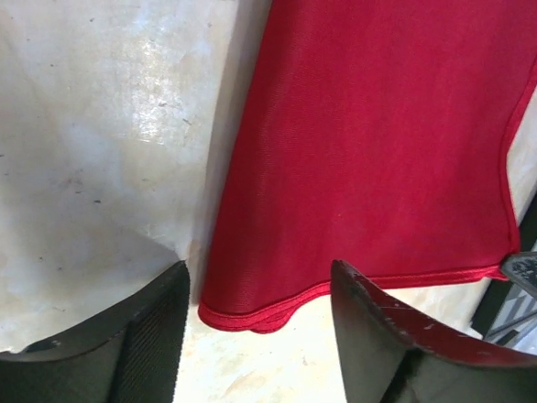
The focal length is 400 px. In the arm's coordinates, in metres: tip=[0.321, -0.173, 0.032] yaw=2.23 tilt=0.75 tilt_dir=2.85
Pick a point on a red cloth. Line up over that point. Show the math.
Red cloth: pixel (394, 82)
Spot straight below the gripper: (248, 263)
Gap right in the picture ≈ 0.086 m
Gap up in the picture ≈ 0.060 m
Picture right, in the arm's axes = (cos(yaw), sin(yaw)) = (cos(2.23), sin(2.23)) = (-0.612, 0.790)
Picture up, in the arm's axes = (-sin(yaw), cos(yaw)) = (-0.790, -0.612)
Move = gap right × picture right + gap up × picture up = 0.086 × (-0.612, 0.790) + 0.060 × (-0.790, -0.612) = (-0.100, 0.031) m
Target = tip + move = (0.321, -0.173) + (-0.100, 0.031) = (0.221, -0.142) m
Length of the move = √((-0.100)² + 0.031²) = 0.105 m
Lined up to begin with (within 0.02 m)? 0.105 ≥ 0.02, so no
